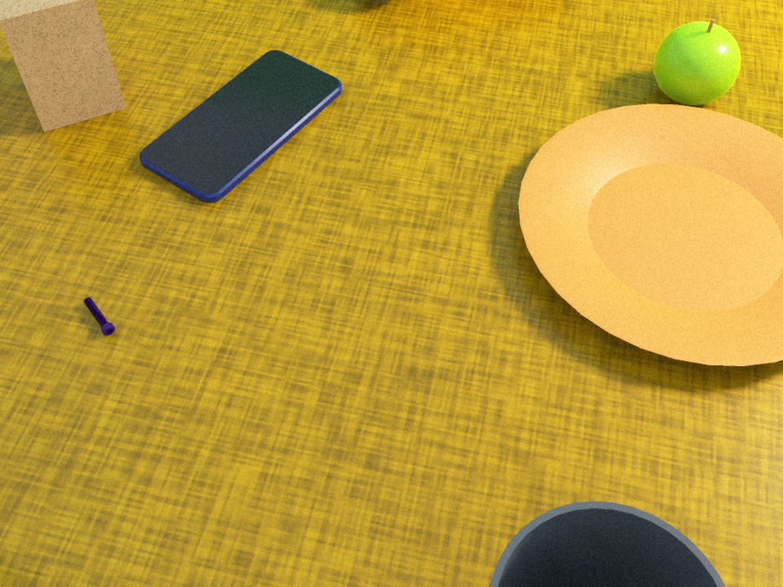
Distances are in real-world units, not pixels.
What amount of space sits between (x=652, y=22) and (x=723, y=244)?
0.238 m

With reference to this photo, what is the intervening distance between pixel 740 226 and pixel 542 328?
15.9cm

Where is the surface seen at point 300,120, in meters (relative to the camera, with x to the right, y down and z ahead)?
(-0.065, -0.123, 0.608)

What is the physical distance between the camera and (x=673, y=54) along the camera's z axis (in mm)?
603

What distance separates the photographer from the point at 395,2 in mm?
706

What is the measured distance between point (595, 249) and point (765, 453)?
15.8cm

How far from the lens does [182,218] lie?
0.562 metres

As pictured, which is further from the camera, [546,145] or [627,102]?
[627,102]

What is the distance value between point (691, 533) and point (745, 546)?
0.090 ft

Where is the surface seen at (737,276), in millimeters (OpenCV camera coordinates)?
(217, -10, 534)

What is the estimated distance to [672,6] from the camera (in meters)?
0.709

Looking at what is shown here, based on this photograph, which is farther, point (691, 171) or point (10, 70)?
point (10, 70)

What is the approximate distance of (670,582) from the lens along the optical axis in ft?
1.149

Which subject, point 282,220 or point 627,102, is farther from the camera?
point 627,102

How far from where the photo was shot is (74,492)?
44.7cm

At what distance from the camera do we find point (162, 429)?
1.542ft

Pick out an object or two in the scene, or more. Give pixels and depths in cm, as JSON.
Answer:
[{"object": "phone", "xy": [240, 125], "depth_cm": 60.3}]

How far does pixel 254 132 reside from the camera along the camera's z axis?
1.967 ft
